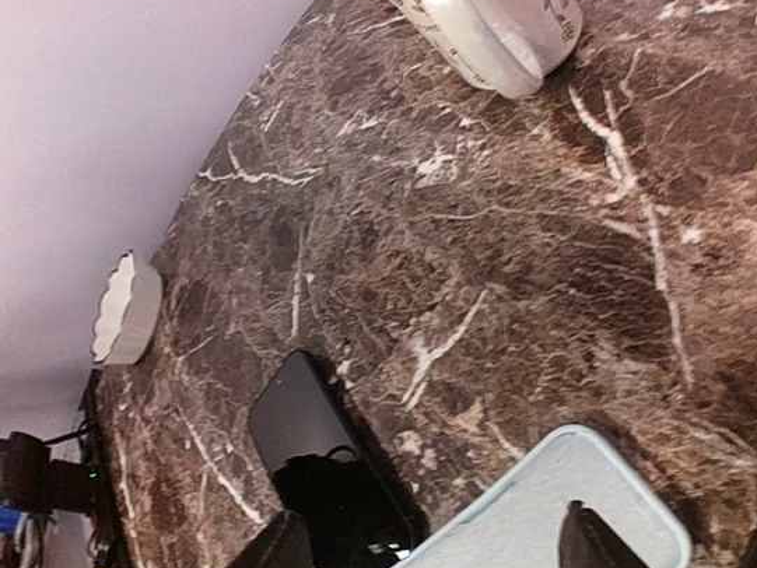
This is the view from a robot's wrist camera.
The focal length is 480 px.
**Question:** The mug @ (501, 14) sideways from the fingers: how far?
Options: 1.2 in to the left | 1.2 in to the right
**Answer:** 1.2 in to the right

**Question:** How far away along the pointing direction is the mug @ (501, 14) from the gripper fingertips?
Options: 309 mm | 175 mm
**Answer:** 175 mm

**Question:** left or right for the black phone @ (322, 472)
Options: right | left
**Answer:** left

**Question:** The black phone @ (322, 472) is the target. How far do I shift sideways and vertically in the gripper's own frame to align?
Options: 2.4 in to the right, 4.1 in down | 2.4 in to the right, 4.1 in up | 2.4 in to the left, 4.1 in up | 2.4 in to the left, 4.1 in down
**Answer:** 2.4 in to the left, 4.1 in down

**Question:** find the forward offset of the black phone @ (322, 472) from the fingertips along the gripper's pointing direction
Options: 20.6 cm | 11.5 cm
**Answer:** 11.5 cm

